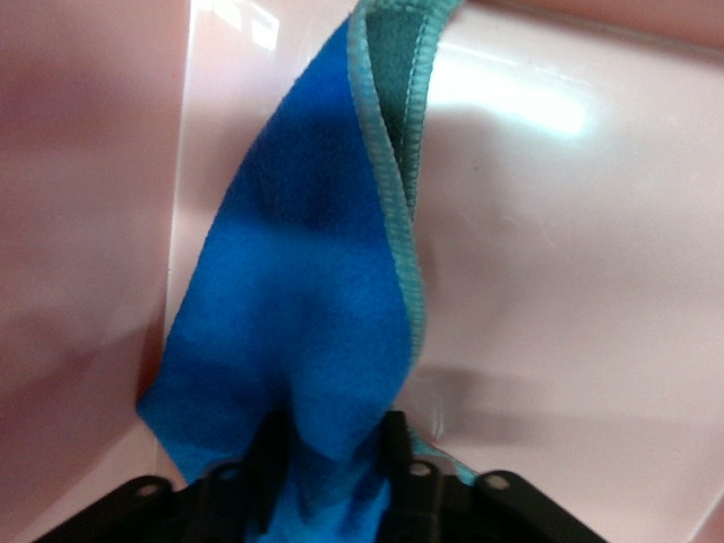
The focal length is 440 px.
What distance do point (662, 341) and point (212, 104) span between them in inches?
6.61

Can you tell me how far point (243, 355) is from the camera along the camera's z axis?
147 millimetres

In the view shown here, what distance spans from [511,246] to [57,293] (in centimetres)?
13.1

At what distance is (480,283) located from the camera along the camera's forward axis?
147 mm

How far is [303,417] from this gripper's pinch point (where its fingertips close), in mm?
34

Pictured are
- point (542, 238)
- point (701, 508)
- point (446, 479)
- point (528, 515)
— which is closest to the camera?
point (528, 515)

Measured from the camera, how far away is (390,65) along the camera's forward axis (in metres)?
0.119

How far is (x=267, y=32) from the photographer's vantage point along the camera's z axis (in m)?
0.129

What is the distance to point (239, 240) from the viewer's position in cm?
13.3

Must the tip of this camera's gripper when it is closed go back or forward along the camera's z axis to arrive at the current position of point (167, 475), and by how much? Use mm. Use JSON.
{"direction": "forward", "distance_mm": 30}

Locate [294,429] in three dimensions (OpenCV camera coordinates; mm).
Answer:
(-23, 50, 141)

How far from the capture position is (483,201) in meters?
0.138

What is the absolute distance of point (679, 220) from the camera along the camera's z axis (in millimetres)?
134

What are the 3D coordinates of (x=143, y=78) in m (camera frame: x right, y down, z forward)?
(-0.061, -0.054, 0.119)

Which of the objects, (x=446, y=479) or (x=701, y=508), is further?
(x=701, y=508)

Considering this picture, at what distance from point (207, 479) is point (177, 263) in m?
0.078

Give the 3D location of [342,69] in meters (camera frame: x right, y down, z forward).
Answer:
(-0.006, -0.050, 0.108)

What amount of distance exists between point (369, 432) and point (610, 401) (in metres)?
0.091

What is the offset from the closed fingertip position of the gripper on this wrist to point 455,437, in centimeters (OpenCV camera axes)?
(4.6, 0.4, 0.5)

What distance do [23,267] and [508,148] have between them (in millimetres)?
131

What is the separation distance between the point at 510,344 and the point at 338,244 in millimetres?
75

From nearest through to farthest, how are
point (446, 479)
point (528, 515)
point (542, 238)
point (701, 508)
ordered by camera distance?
point (528, 515)
point (446, 479)
point (542, 238)
point (701, 508)

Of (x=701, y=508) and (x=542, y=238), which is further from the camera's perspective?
(x=701, y=508)

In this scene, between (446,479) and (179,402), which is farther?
(179,402)

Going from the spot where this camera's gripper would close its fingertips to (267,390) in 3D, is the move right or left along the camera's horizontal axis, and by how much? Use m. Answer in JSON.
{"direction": "left", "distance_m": 0.022}

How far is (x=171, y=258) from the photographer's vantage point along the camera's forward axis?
15.9cm

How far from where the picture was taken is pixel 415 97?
12.4 centimetres
